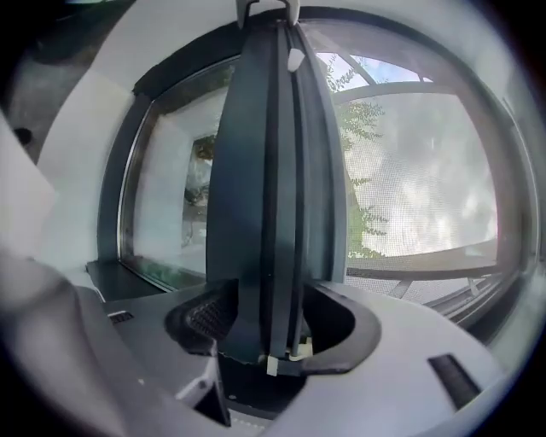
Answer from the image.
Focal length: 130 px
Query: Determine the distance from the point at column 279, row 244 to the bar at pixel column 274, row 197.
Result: 37 mm.
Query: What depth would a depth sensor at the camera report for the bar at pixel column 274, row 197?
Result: 103 mm.
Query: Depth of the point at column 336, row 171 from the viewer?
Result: 99 mm.
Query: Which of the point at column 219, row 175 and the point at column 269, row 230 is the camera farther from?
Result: The point at column 219, row 175.
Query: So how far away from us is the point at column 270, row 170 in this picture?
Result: 108 mm.
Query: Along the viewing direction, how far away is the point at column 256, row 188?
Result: 112 mm.
